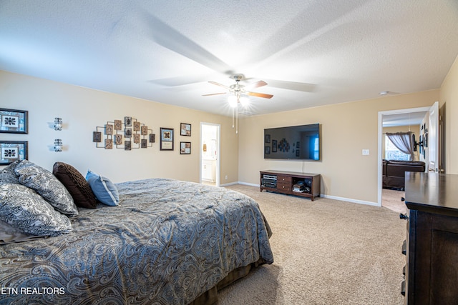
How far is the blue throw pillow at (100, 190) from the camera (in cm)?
180.0
